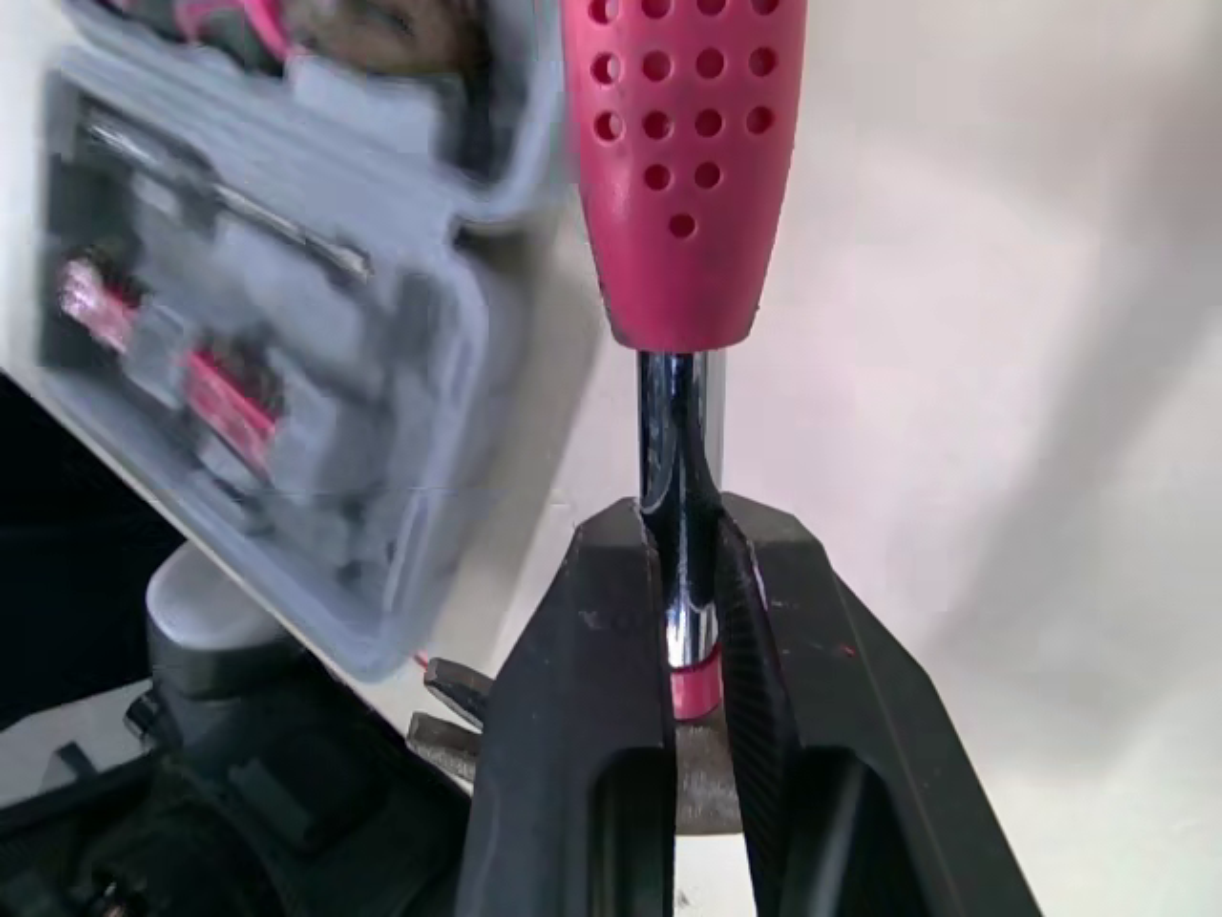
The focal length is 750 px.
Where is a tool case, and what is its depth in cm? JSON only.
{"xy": [287, 256], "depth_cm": 20.7}
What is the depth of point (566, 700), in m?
0.061
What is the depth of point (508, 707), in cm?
6.3
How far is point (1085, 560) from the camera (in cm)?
12.7
